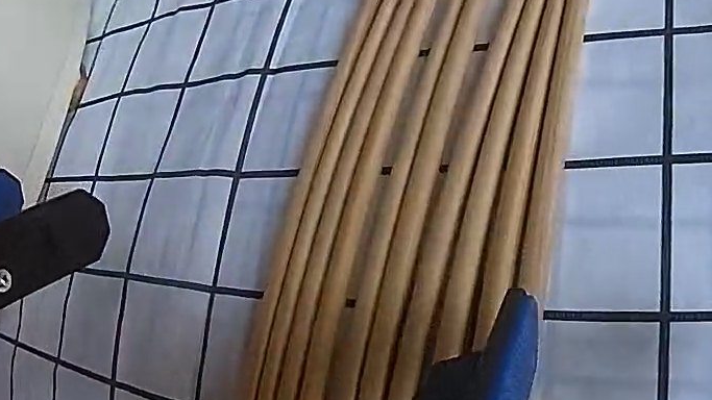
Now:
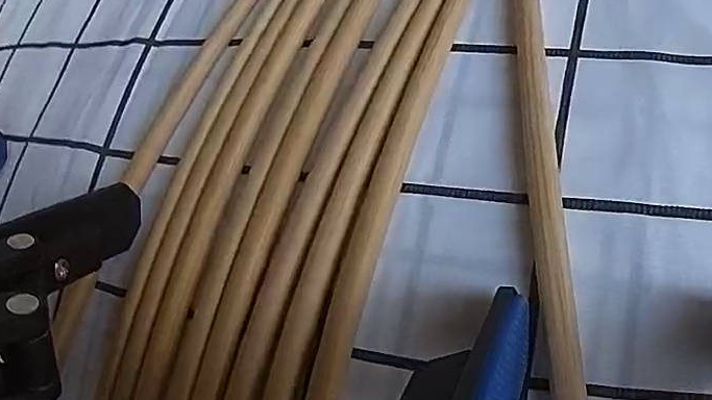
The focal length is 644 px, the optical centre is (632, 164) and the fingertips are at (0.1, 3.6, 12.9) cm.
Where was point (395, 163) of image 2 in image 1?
[527, 145]
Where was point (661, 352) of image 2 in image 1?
out of view
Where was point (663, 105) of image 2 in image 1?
out of view
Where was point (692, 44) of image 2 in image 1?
out of view
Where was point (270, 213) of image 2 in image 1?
[417, 203]
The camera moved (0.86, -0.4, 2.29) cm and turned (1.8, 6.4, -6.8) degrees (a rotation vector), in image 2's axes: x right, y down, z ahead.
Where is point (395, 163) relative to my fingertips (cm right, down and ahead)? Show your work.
Same point in image 1: (527, 145)
Lens distortion: too large to triangulate
Depth ≈ 13.8 cm
Right of the camera ≈ -5.3 cm
Down from the camera ≈ 0.0 cm
From the fingertips = (right, down, depth) - fingertips = (-5.3, 0.0, 13.8) - (0.1, 3.6, 12.9) = (-5.4, -3.6, 0.9) cm
Between the fingers? no
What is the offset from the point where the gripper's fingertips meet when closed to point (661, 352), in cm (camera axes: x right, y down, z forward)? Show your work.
Same point in image 1: out of view, so can't triangulate
Depth ≈ 12.3 cm
Right of the camera = (x - centre x) * depth / focal length = (661 - 632) * 12.3 / 644 = 0.6 cm
Down from the camera = (y - centre y) * depth / focal length = (352 - 164) * 12.3 / 644 = 3.6 cm
From the fingertips = (right, down, depth) - fingertips = (0.6, 3.6, 12.3) - (0.1, 3.6, 12.9) = (0.5, 0.0, -0.6) cm
Between the fingers? yes
